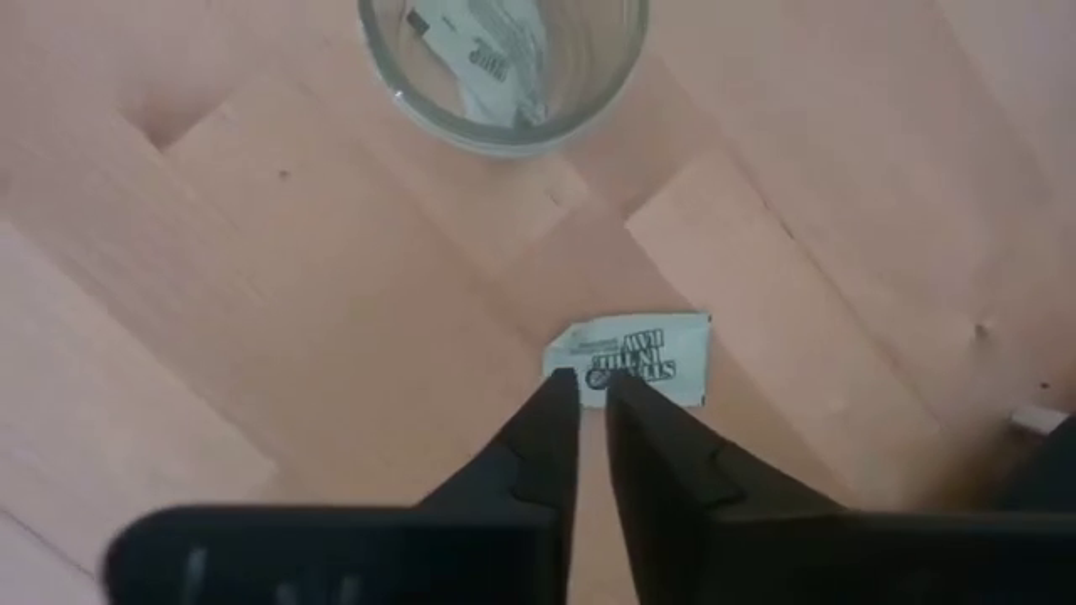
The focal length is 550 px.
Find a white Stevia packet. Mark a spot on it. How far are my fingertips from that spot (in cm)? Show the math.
Where the fingertips would meet: at (589, 395), depth ≈ 10.9 cm
White Stevia packet: at (626, 360), depth ≈ 18.7 cm
Ahead = object depth - fingertip depth = 18.7 - 10.9 = 7.8 cm
Right of the fingertips ≈ 2.0 cm
Down from the fingertips ≈ 0.1 cm
Straight-line distance = sqrt(ahead^2 + right^2 + down^2) = sqrt(7.8^2 + 2.0^2 + 0.1^2) = 8.1 cm
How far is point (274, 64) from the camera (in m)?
0.17
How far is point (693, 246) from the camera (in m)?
0.19
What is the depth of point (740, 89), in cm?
18.6
